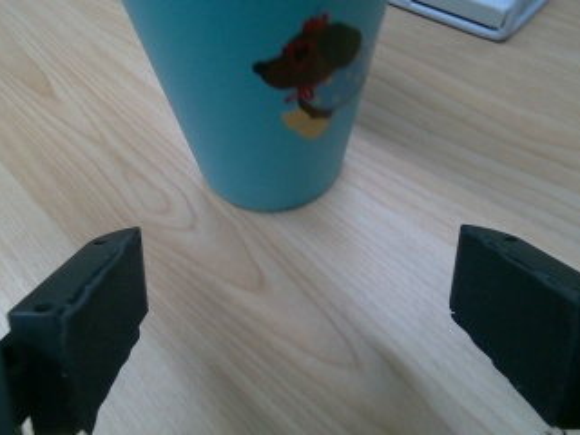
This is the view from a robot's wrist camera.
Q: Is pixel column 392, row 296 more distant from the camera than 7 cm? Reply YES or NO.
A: YES.
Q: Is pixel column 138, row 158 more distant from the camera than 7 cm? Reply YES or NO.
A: YES.
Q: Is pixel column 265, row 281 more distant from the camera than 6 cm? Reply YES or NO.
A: YES.
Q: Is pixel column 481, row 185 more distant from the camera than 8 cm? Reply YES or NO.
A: YES.
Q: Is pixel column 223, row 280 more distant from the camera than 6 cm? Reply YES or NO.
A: YES.
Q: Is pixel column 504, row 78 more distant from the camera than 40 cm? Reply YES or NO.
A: NO.
